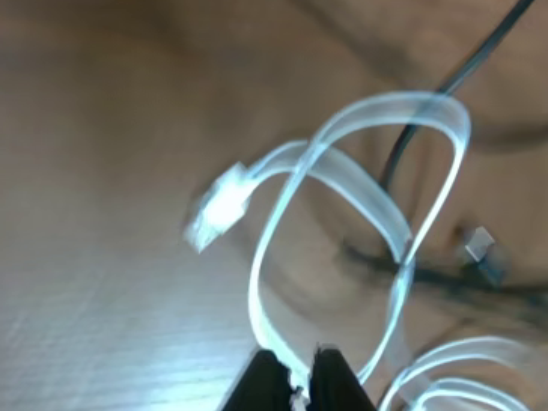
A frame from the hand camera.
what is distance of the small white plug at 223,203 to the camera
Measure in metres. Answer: Roughly 0.208 meters from the viewpoint.
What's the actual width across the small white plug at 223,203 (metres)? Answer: Roughly 0.017 meters.
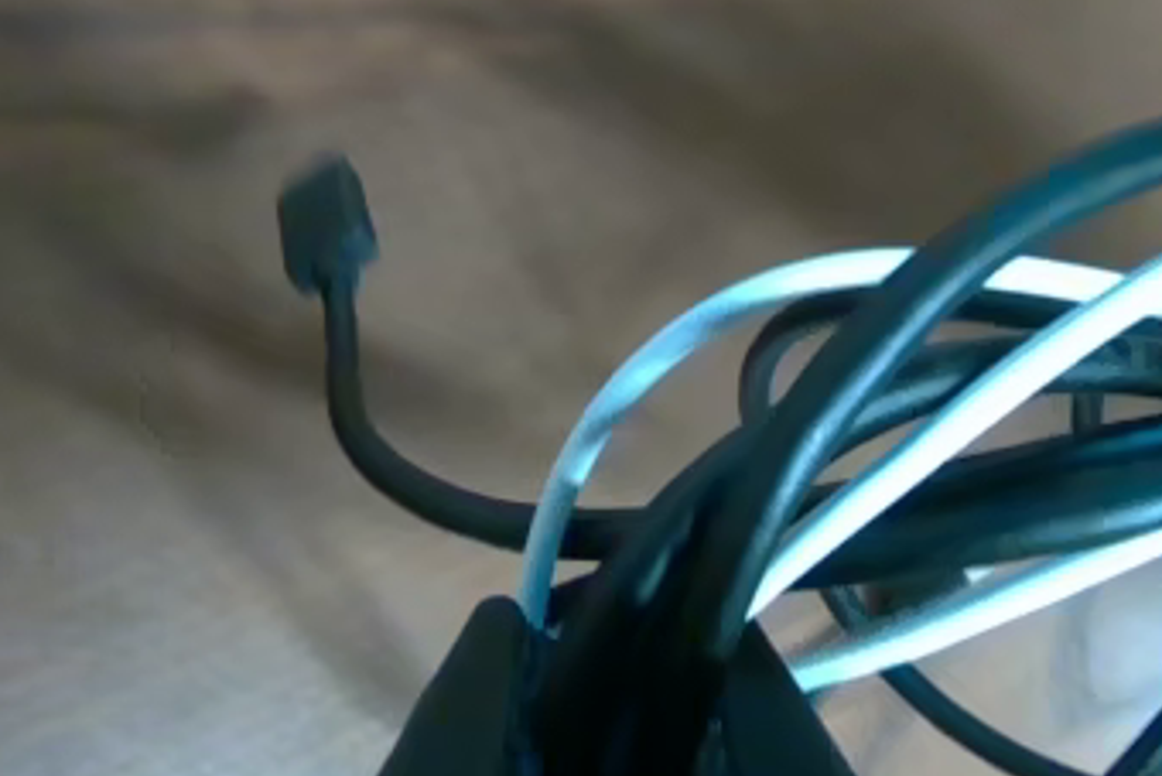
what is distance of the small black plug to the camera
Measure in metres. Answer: Roughly 0.230 meters from the viewpoint.
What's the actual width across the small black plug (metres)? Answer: Roughly 0.018 meters.
